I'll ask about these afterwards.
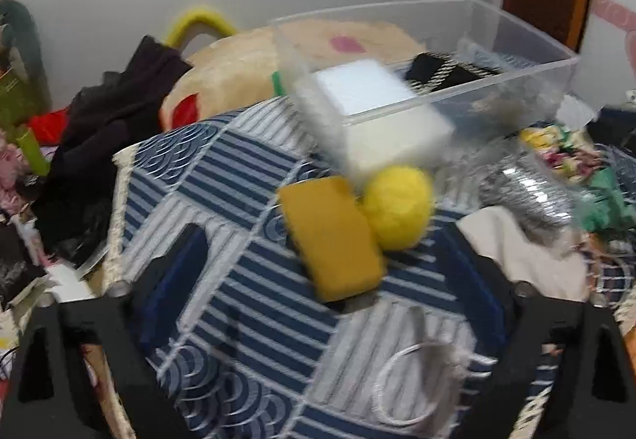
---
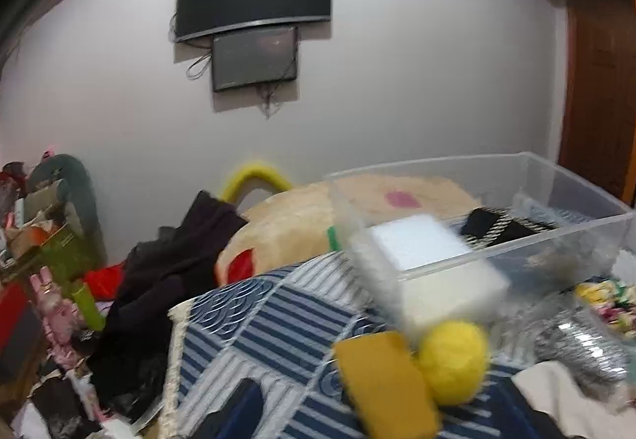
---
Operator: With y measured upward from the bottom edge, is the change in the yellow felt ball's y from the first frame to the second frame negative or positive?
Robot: negative
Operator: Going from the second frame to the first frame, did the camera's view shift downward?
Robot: yes
